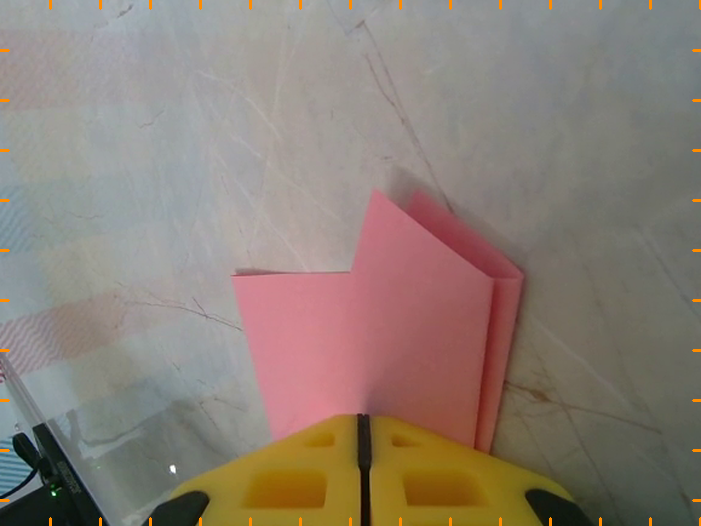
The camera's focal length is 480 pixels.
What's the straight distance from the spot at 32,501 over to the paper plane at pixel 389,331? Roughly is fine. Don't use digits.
forty-six centimetres
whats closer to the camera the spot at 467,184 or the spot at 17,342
the spot at 467,184
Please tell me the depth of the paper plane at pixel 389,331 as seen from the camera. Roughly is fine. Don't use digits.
eight centimetres
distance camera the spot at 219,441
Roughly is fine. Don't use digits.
fifteen centimetres
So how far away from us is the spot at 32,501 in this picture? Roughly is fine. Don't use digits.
forty centimetres
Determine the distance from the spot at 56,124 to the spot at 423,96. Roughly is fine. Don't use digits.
seventeen centimetres
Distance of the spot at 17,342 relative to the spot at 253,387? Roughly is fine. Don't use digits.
forty-three centimetres
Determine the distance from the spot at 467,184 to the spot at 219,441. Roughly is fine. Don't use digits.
thirteen centimetres
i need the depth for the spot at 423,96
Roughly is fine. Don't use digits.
six centimetres
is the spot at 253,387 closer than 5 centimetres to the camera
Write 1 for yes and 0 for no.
0
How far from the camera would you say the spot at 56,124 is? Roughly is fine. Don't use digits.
eighteen centimetres
